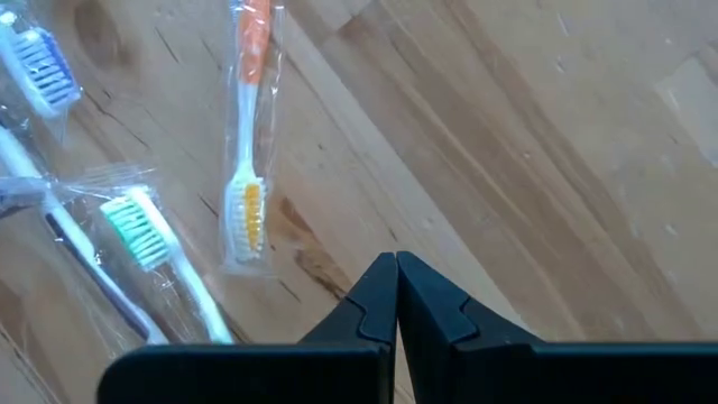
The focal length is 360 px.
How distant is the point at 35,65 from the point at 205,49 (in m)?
0.060

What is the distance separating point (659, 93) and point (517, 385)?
13.5 cm

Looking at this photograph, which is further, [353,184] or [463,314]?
[353,184]

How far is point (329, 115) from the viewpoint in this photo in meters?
0.135

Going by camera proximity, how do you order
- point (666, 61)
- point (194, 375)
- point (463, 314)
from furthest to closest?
point (666, 61) → point (463, 314) → point (194, 375)

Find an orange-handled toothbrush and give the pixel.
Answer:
(248, 146)

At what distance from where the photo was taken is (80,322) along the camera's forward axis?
0.146 m

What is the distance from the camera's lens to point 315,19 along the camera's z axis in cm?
13.4

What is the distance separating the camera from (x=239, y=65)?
0.451ft

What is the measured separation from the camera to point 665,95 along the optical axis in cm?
12.6

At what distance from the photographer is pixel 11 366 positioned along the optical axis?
0.150 meters

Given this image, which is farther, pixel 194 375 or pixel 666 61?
pixel 666 61

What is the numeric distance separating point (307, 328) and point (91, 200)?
3.94 inches

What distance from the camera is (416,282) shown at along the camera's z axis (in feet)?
0.270

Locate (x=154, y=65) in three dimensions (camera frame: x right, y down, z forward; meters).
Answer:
(-0.082, -0.053, 0.140)

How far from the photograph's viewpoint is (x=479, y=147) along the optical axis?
13.2 centimetres

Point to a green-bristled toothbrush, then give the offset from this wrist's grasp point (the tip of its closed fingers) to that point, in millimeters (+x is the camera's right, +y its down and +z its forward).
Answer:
(143, 238), offset (-92, -5, 22)

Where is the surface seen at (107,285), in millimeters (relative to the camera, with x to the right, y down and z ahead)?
(-104, 34, 145)

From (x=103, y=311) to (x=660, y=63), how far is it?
229mm
